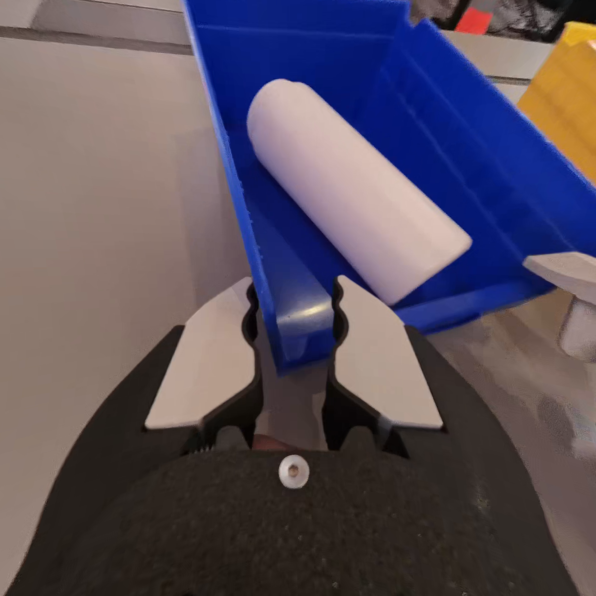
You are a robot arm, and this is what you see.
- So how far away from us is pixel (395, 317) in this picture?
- 9.6 centimetres
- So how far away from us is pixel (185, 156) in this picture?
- 25.2 centimetres
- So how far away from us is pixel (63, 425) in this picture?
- 14.8 centimetres
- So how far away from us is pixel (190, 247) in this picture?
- 21.0 centimetres
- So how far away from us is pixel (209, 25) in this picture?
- 21.0 centimetres
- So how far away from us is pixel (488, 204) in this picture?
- 20.1 centimetres
